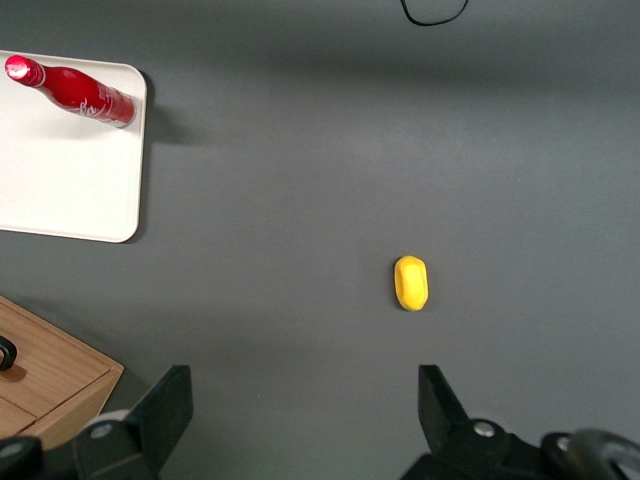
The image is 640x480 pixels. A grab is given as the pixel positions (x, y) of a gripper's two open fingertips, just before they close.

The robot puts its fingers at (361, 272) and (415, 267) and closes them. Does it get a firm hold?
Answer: No

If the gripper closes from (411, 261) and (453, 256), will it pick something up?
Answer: No

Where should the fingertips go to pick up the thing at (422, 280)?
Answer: [[388, 283], [430, 279]]

